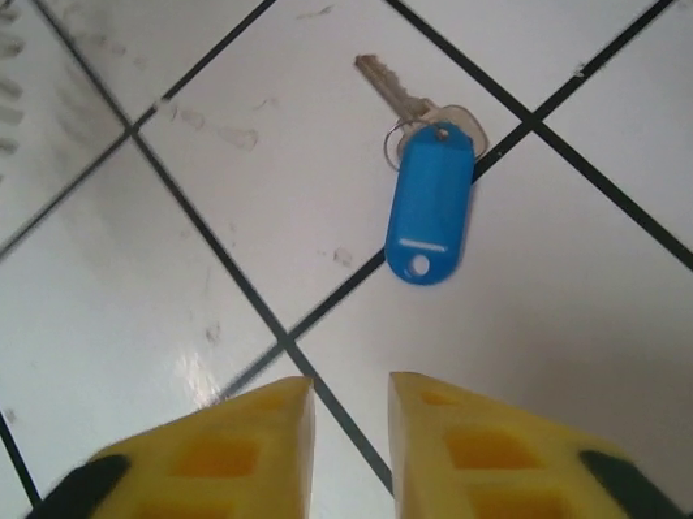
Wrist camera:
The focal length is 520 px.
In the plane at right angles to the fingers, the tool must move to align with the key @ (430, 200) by 24 millimeters to the right and 9 millimeters up.
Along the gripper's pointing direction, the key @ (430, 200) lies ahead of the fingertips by 67 millimeters.
